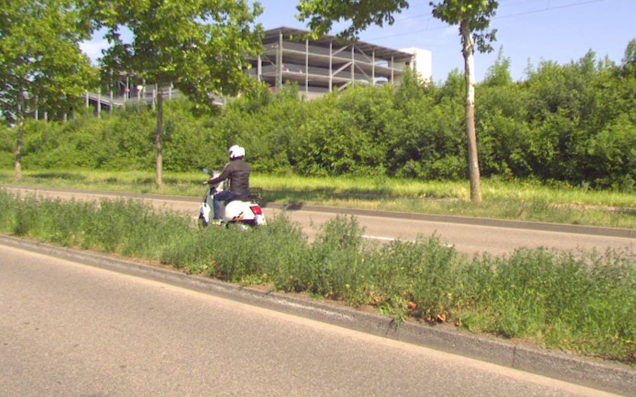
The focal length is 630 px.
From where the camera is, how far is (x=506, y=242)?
10802 mm

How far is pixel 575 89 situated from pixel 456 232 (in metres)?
18.4

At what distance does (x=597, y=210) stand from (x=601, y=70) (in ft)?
64.7

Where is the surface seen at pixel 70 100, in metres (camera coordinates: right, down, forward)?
(-14.04, -5.50, 36.48)

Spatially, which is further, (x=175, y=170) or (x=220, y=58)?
(x=175, y=170)

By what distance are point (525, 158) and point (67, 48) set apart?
24.4 metres

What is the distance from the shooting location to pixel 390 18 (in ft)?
57.1

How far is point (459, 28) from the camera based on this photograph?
15573mm

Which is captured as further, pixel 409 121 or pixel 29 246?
pixel 409 121

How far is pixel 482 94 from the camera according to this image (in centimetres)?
3117

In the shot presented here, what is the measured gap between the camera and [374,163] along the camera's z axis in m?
32.1

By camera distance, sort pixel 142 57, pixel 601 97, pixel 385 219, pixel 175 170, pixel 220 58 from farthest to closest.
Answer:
pixel 175 170 → pixel 142 57 → pixel 220 58 → pixel 601 97 → pixel 385 219

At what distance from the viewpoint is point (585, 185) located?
22664 mm

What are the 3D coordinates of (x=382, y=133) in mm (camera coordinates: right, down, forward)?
(3484, -3392, 33234)

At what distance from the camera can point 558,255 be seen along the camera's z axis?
9328 mm

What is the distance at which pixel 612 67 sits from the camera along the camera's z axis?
2902cm

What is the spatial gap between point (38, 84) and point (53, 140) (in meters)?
29.5

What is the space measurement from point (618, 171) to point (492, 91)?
38.5 ft

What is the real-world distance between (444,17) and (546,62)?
2034cm

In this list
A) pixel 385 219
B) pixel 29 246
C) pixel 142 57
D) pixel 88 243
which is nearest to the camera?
pixel 88 243

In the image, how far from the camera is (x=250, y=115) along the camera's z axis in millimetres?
45309

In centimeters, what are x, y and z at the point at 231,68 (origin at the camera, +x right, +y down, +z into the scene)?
(-354, -525, 2594)
